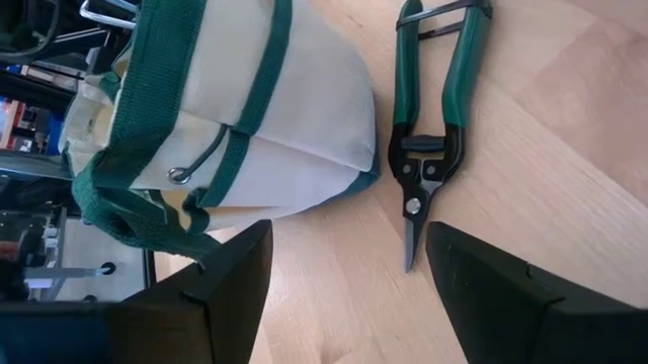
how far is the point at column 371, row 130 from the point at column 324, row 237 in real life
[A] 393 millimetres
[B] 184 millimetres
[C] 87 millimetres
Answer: [C] 87 millimetres
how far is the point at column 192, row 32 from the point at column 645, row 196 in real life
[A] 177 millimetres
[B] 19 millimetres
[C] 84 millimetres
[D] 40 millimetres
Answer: [A] 177 millimetres
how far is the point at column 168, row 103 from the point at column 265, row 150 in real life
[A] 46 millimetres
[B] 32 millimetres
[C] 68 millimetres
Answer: [A] 46 millimetres
